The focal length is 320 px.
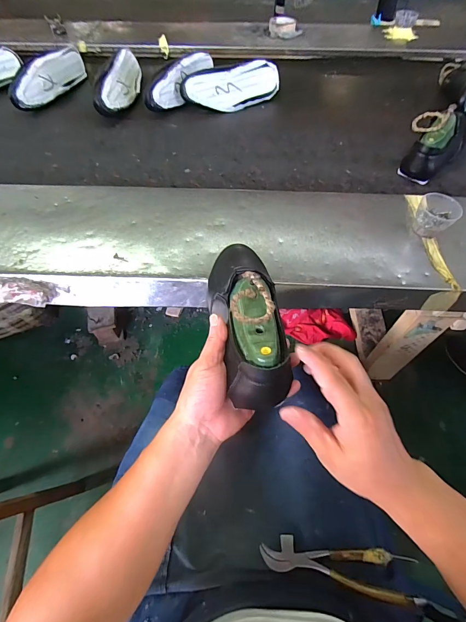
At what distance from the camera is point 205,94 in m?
0.82

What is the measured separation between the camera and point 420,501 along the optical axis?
27.2 cm

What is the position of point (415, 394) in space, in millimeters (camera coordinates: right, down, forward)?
(622, 284, 1095)

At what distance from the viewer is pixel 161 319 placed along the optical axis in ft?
4.18

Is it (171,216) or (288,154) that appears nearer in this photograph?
(171,216)

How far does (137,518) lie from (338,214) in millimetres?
535

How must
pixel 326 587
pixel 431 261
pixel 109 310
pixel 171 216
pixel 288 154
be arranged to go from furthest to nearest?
1. pixel 109 310
2. pixel 288 154
3. pixel 171 216
4. pixel 431 261
5. pixel 326 587

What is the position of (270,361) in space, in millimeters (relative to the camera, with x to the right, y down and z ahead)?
(35, 47, 298)

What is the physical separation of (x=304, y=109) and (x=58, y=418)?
3.965ft

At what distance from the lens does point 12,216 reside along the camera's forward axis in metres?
0.59

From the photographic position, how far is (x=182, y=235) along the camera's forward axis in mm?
550

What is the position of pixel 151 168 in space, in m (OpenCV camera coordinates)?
(-0.183, -0.317, 0.720)

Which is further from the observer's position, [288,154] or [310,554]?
[288,154]

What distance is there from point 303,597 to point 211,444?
0.25m

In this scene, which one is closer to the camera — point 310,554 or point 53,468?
point 310,554

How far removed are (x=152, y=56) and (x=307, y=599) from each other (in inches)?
53.35

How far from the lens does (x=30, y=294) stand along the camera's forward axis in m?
0.51

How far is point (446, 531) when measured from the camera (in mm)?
268

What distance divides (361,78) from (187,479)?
3.860 ft

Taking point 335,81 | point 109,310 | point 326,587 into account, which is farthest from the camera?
point 109,310

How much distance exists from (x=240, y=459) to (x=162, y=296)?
30.7 centimetres

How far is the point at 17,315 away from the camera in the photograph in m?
1.15

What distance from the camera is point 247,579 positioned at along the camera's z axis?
0.42 m
